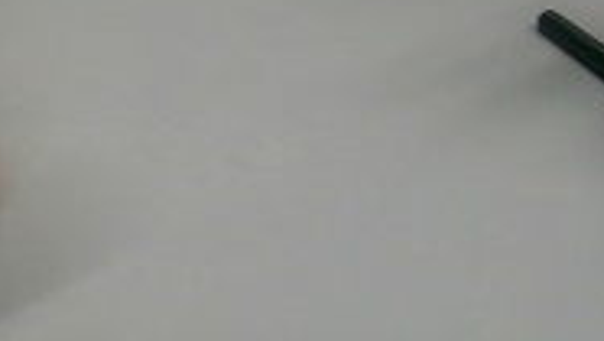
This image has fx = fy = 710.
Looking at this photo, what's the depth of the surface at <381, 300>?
219 millimeters.
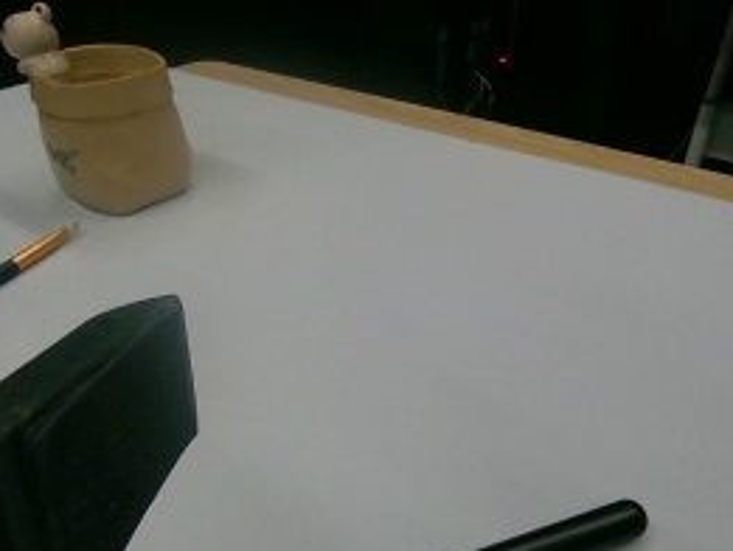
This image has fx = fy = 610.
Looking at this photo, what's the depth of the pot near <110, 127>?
339 millimeters.
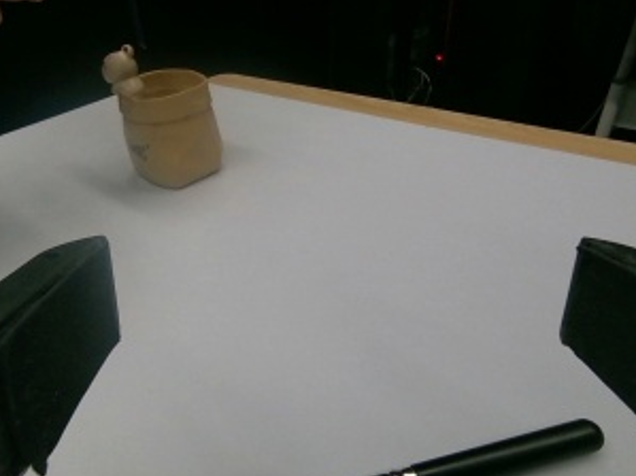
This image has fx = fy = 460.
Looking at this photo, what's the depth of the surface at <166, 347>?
231 millimeters.
